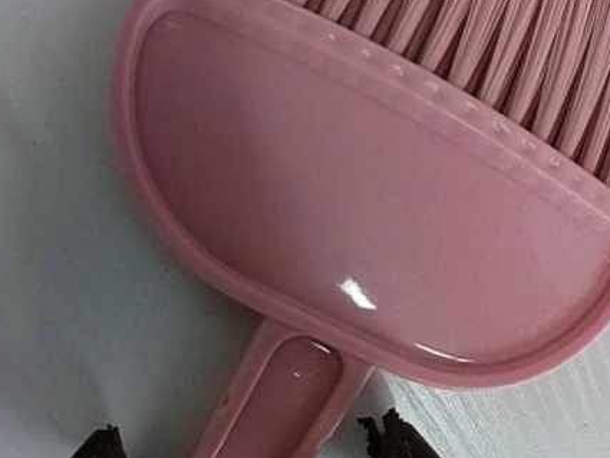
**Question:** Say the depth of the pink brush near (378, 218).
**Answer:** 9.5 cm

**Question:** Under 20 cm from the camera, the spot at (602, 274)? (yes/no)
**Answer:** yes

**Question:** Depth estimate for the spot at (554, 142), please.
**Answer:** 9.4 cm

**Question:** Please give distance of the spot at (602, 274) from the pink brush near (378, 218).
**Answer:** 5.4 cm

**Question:** The spot at (447, 457) is how far from the camera?
**Answer:** 10.1 cm

